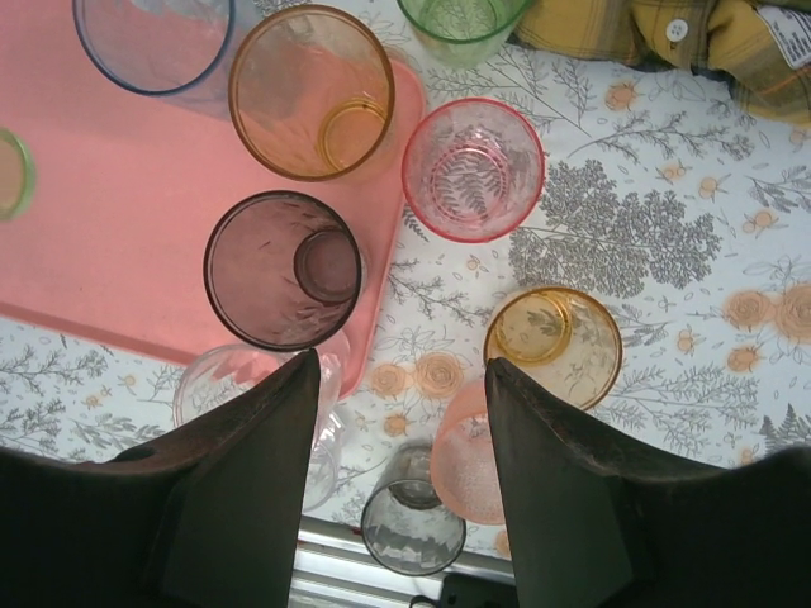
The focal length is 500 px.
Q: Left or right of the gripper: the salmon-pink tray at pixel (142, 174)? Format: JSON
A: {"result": "left"}
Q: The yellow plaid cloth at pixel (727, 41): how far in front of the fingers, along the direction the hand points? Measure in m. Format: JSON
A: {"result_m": 0.230}
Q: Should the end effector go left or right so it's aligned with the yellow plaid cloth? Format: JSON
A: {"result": "right"}
